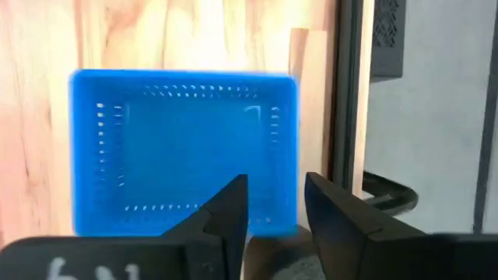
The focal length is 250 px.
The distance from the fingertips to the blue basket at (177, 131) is 0.161 m.
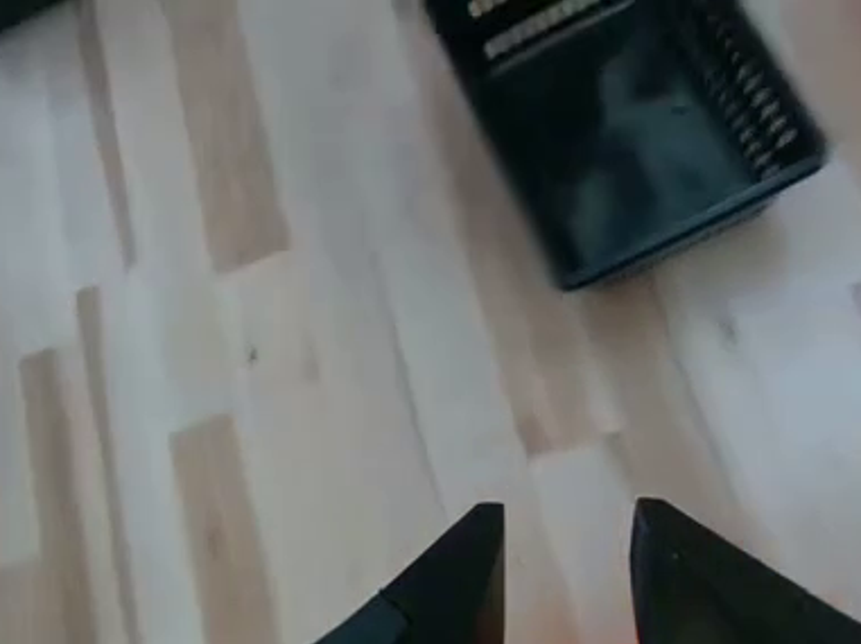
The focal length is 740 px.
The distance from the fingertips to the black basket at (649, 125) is 0.286 m.
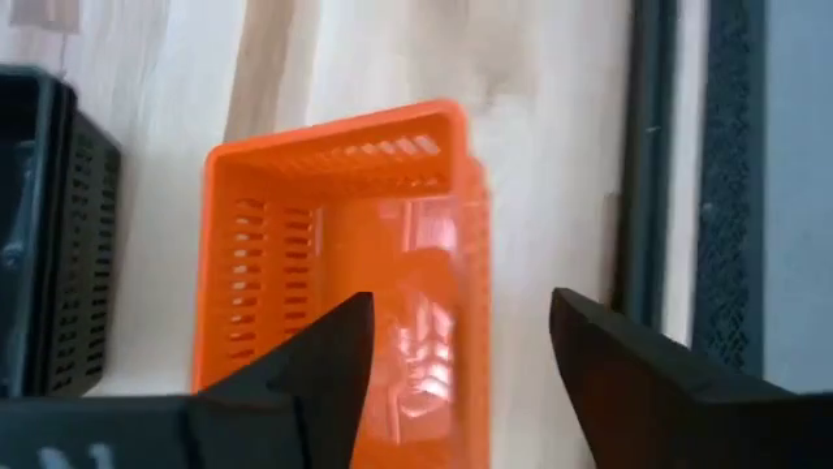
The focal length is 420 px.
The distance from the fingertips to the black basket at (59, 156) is 0.183 m.
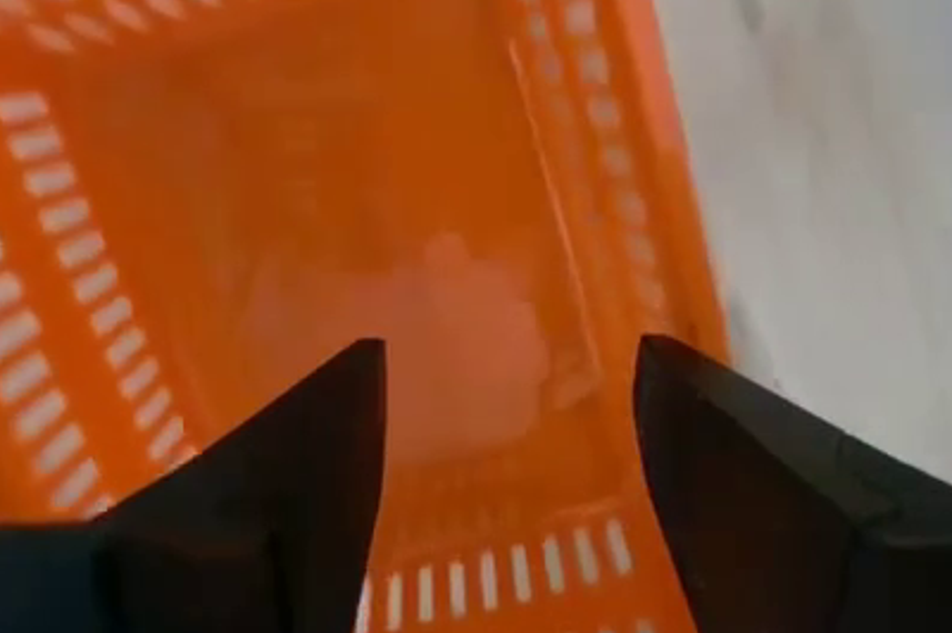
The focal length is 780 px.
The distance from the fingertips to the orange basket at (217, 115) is 0.083 m.
